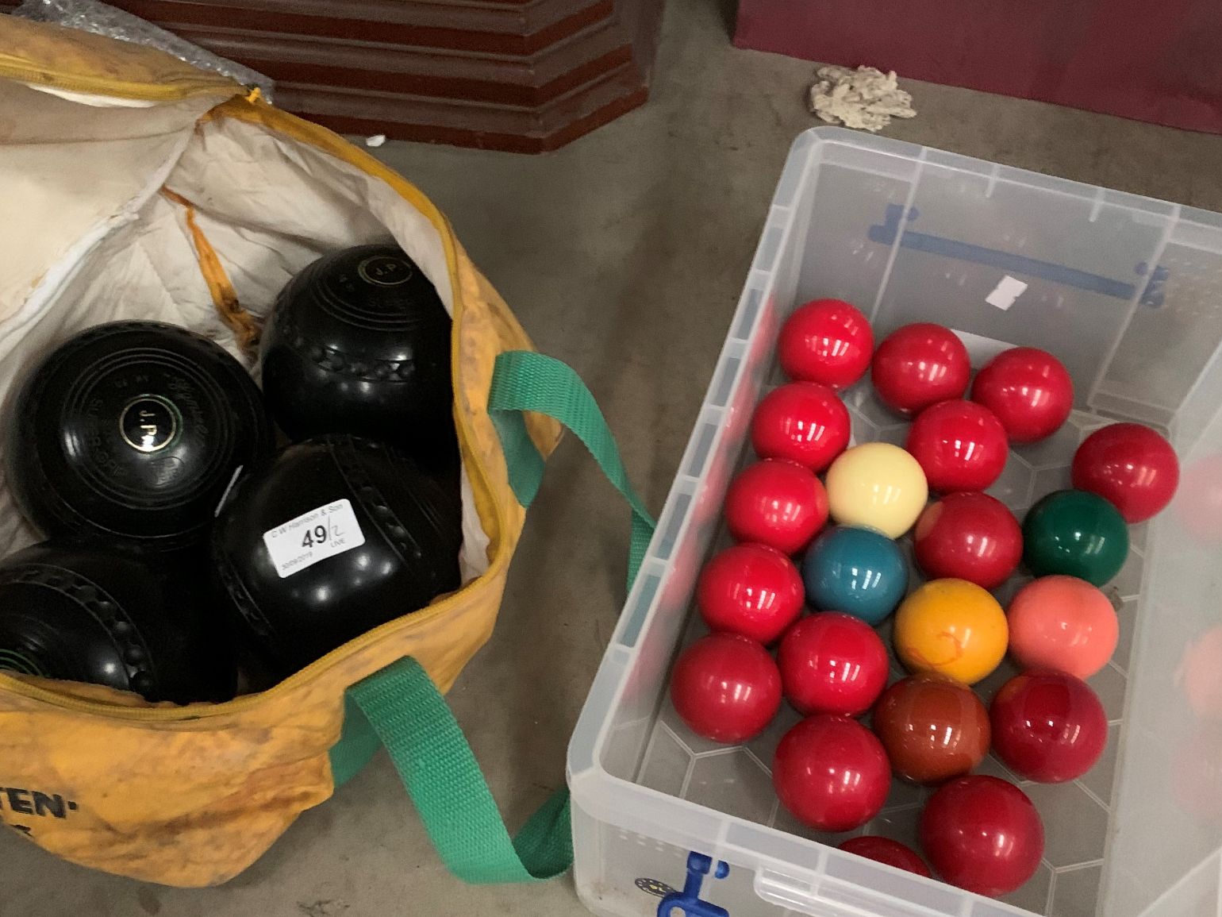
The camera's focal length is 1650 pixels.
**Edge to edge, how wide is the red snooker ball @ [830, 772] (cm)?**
5.3 cm

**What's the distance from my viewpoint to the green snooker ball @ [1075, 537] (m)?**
0.791 m

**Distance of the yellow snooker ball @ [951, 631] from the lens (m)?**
0.763 m

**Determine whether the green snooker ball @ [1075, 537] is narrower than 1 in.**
no

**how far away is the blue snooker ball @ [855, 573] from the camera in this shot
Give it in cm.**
77.9 cm

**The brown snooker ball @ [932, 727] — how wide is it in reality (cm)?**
5.3 cm

